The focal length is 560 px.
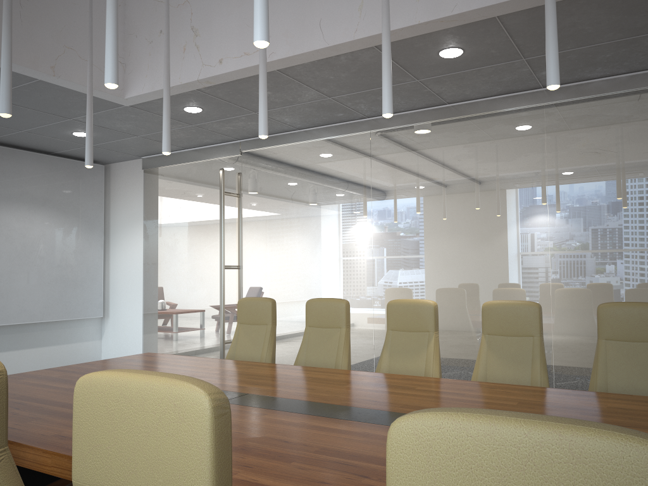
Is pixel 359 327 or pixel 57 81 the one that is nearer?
pixel 57 81

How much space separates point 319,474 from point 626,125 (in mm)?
4877

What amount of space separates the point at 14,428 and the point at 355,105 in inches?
185

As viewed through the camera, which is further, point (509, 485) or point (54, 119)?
point (54, 119)

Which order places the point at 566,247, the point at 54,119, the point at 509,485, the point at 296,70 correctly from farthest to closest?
the point at 54,119
the point at 566,247
the point at 296,70
the point at 509,485

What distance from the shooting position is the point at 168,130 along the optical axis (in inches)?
182

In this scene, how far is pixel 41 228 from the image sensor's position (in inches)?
324

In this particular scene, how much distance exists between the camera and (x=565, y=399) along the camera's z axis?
3.17m

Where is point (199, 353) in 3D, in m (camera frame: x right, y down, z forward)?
(-1.81, 1.60, 8.11)

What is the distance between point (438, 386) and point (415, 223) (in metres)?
3.14

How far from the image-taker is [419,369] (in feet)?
14.5

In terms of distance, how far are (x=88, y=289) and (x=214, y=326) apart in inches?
93.2

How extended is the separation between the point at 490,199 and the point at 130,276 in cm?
578

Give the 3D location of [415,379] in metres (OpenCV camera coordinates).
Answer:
(0.62, 0.93, 3.83)

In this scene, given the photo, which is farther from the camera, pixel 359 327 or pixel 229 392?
pixel 359 327

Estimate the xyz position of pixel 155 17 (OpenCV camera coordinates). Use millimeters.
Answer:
(-1708, -2294, 5706)

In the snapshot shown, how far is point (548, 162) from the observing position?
5752mm

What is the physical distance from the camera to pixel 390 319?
4663 mm

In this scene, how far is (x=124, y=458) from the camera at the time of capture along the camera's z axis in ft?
3.96

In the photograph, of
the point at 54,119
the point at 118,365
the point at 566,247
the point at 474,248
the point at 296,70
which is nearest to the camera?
the point at 118,365

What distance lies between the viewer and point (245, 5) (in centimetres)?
510

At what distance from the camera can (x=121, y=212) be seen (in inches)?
361

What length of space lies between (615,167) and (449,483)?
17.7 ft
